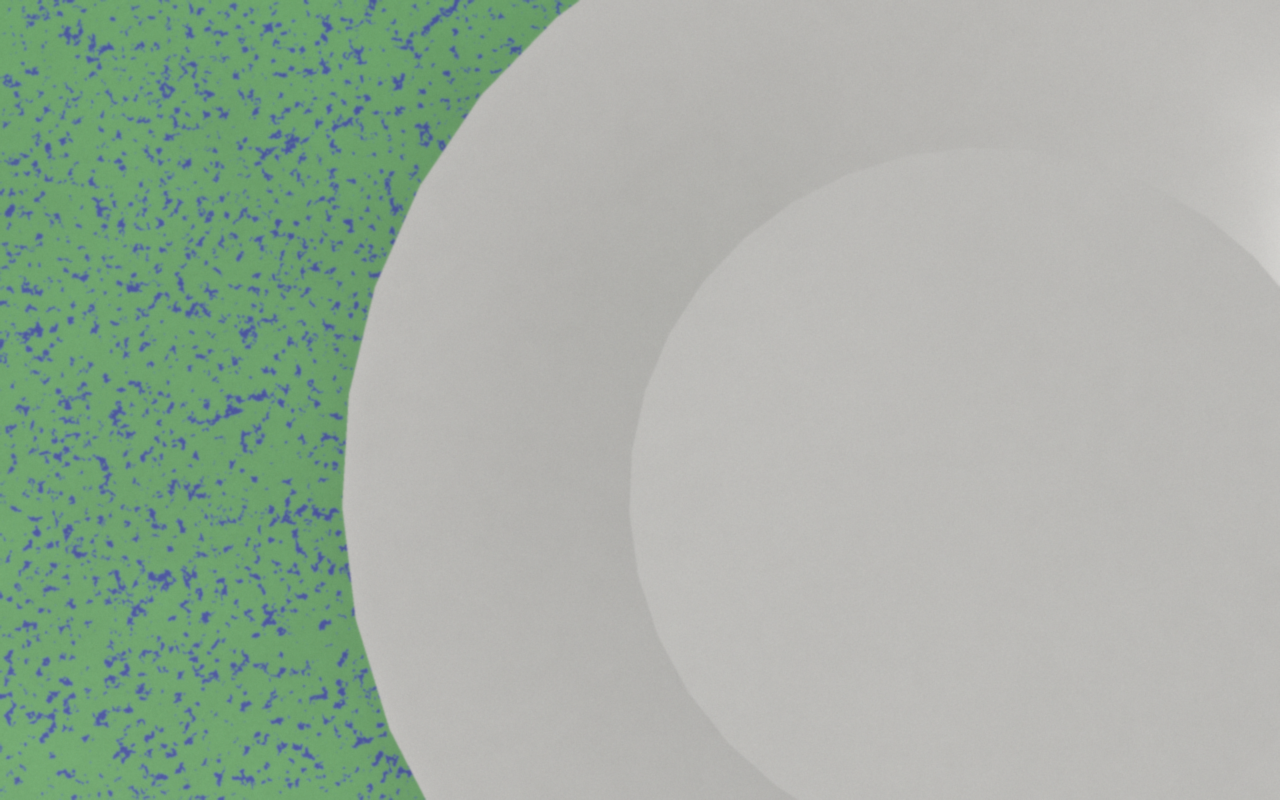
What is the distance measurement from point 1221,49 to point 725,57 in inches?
2.81

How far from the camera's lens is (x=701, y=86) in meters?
0.528

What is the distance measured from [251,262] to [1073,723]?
0.135m

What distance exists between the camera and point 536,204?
52.2cm

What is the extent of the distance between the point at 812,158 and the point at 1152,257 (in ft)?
0.167

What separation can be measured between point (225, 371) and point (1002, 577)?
11.5cm

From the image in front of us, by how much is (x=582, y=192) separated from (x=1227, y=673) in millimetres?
113

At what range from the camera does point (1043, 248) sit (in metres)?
0.530

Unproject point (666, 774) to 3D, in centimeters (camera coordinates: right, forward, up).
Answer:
(0.4, 50.6, -5.1)

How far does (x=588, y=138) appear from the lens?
52.4 cm

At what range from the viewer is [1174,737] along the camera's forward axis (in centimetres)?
51.2

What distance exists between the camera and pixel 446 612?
50.6 cm

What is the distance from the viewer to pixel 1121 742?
51.2 cm

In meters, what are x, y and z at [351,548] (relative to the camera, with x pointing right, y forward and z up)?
(-0.040, 0.506, -0.020)

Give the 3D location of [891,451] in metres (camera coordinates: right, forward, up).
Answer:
(0.036, 0.523, -0.007)

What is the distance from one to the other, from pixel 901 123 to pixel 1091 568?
7.0 cm

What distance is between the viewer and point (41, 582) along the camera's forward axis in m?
0.521

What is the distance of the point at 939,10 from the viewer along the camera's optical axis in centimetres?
53.1
